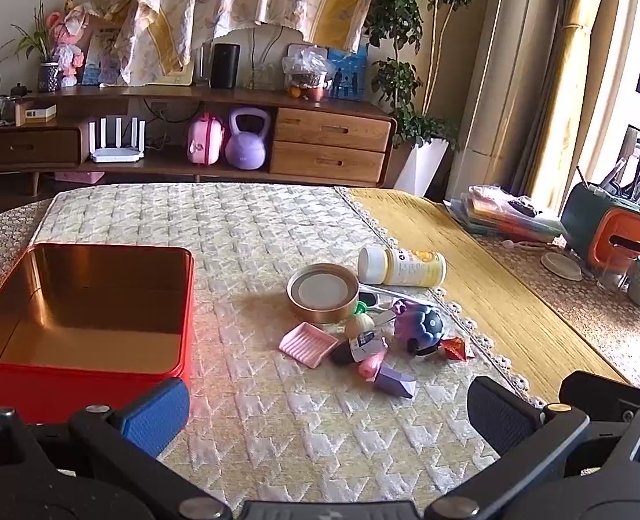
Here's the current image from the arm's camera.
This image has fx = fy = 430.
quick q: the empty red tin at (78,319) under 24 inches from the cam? Yes
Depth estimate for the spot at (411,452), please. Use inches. 12.5
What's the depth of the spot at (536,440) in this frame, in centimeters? 7.5
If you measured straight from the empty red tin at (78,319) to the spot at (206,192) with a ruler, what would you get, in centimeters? 38.0
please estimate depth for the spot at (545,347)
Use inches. 18.7
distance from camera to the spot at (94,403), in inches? 10.4
